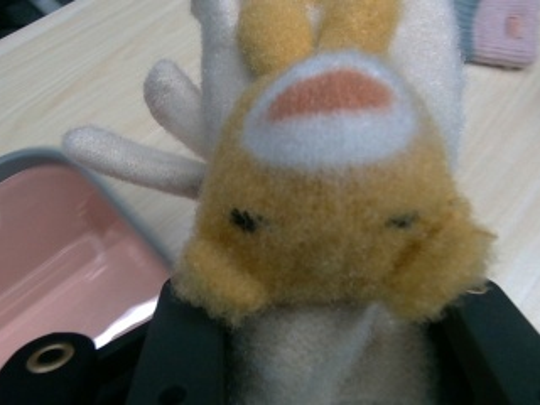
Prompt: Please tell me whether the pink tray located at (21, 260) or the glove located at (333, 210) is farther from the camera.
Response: I'd go with the pink tray.

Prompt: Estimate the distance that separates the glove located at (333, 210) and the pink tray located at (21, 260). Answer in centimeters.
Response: About 24.8 cm apart.

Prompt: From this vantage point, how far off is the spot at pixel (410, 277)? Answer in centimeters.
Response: I'd say 6.5 cm.

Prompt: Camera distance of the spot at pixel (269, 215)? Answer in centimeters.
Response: That's 6.2 cm.

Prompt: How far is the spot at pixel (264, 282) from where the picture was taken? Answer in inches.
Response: The camera is 2.7 in from the spot at pixel (264, 282).

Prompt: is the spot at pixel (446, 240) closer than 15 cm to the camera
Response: yes

